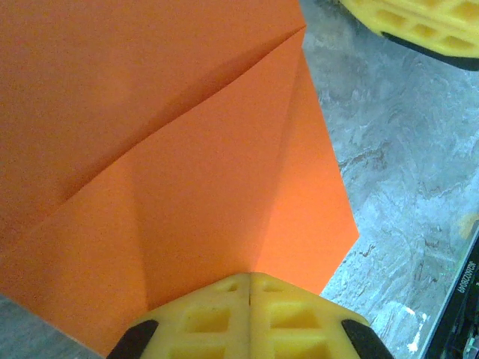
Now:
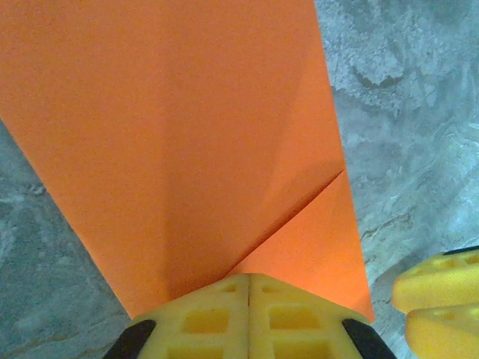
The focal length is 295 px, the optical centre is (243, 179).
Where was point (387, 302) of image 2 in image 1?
[365, 255]
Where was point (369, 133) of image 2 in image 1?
[327, 38]
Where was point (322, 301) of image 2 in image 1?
on the gripper
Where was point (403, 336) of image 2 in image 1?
[385, 296]
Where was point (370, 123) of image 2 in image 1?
[327, 25]
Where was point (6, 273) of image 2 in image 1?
out of view
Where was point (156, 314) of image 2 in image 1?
on the gripper
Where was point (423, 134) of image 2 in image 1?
[391, 56]
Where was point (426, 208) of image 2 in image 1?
[400, 147]
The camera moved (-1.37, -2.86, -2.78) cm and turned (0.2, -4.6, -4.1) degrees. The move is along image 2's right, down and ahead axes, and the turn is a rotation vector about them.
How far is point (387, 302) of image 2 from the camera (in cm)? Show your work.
Same point in image 1: (365, 255)
Lens distortion: small
Corrected for the turn = (365, 255) rotated by (-0.2, 4.6, 4.1) degrees = (388, 269)
Parallax in y = 269 - 302 = -33 px
Pixels from centre = 269 - 179 = 90 px
Depth = (focal length * move down - pixels from centre * move ahead) / parallax = (295 * (-2.86) - 90 * (-2.78)) / (-33) = (-843.7 - (-250.2)) / (-33) = -593.5 / (-33) = 18.0 cm
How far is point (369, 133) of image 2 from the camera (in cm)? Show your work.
Same point in image 1: (327, 38)
Lens distortion: small
Corrected for the turn = (327, 38) rotated by (-0.2, 4.6, 4.1) degrees = (363, 43)
Parallax in y = 43 - 133 = -90 px
Pixels from centre = 43 - 179 = -136 px
Depth = (focal length * move down - pixels from centre * move ahead) / parallax = (295 * (-2.86) - (-136) * (-2.78)) / (-90) = (-843.7 - 378.08) / (-90) = -1221.78 / (-90) = 13.6 cm
